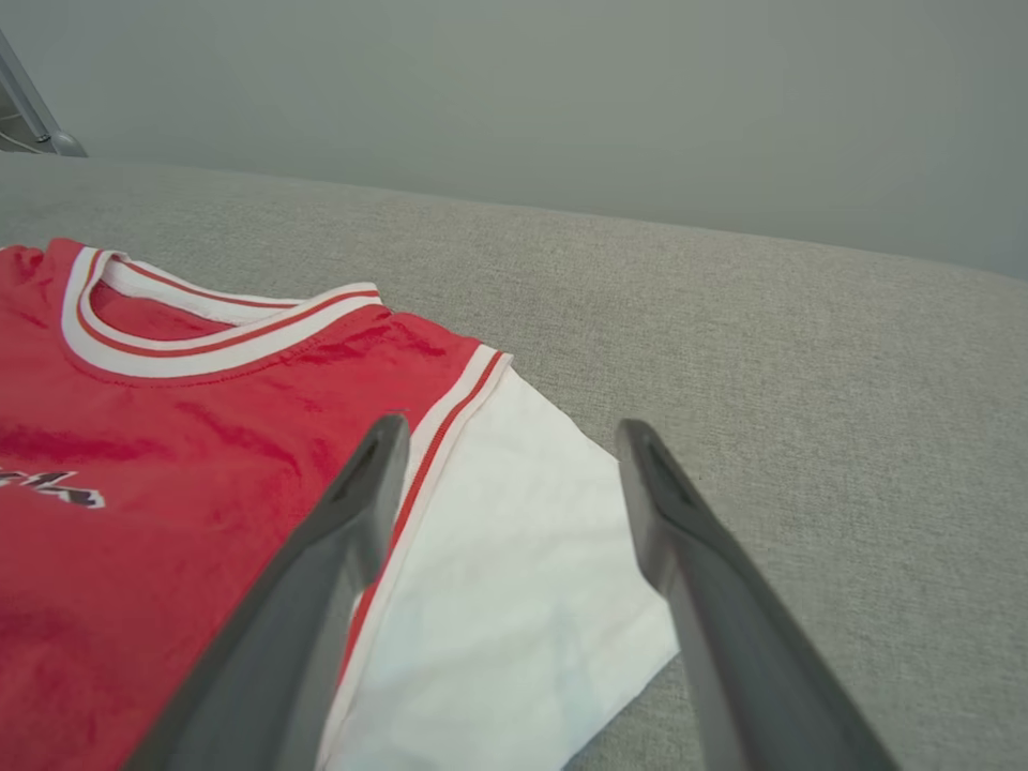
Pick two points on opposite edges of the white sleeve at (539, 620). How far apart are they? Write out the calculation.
Real size ≈ 8.6 cm
Endpoints: (402, 562), (656, 671)
Apparent size = √((656 - 402)² + (671 - 562)²) = 276 px
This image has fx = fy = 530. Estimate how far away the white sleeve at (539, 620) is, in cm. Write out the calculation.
Distance from the camera = focal length · real size / apparent size = 530 · 8.6 / 276 = 16.5 cm
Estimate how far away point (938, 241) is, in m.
0.457
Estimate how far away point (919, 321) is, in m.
0.271
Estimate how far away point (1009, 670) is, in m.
0.160
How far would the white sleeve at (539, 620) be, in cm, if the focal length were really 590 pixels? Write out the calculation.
Distance from the camera = focal length · real size / apparent size = 590 · 8.6 / 276 = 18.4 cm
